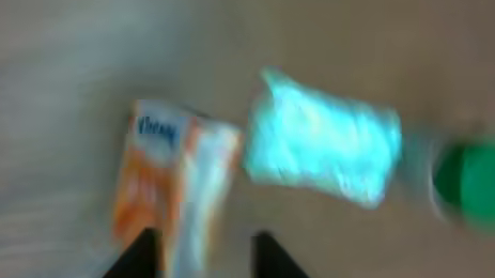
Prompt: Suppose a gust pushed the teal packet at pixel (324,143) leftward in the camera's view. Would that bring it nearer to the green lid side to side? Return JSON.
Response: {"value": "no"}

Prompt: Using column numbers that increase to the right, is the column of the green lid the smaller number compared with the teal packet at pixel (324,143)? Return JSON.
Response: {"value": "no"}

